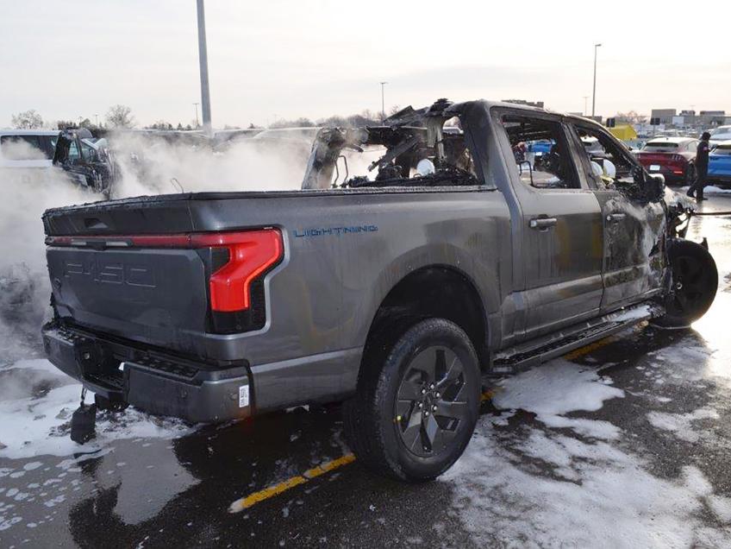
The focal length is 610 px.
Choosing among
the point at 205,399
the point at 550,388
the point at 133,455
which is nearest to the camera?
the point at 205,399

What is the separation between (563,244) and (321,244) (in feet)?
6.25

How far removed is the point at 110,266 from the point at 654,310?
4.05 meters

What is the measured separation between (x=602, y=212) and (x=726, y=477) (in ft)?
6.02

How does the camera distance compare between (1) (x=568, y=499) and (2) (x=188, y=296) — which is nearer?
(2) (x=188, y=296)

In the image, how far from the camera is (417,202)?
2.98 m

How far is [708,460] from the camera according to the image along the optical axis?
317 centimetres

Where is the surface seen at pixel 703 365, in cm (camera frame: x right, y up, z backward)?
(259, -70, -462)

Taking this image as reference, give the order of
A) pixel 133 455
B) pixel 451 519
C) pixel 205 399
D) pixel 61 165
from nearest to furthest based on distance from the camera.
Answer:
pixel 205 399, pixel 451 519, pixel 133 455, pixel 61 165

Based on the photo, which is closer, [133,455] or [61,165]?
[133,455]

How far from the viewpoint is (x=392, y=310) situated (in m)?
3.04

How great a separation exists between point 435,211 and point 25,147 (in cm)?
1293

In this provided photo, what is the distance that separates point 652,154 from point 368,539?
2068 centimetres

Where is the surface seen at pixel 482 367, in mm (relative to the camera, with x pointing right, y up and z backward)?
(666, -528, -3454)

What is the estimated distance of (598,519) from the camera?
266cm

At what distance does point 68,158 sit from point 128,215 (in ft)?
35.8

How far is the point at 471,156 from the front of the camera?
3.62 meters

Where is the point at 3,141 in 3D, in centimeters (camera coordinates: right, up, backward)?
(-762, 281, -1287)

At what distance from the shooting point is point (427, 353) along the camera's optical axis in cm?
295

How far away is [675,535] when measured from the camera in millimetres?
2536

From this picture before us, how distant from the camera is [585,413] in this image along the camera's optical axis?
3812 mm

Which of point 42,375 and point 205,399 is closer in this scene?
point 205,399

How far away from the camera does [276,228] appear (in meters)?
2.39
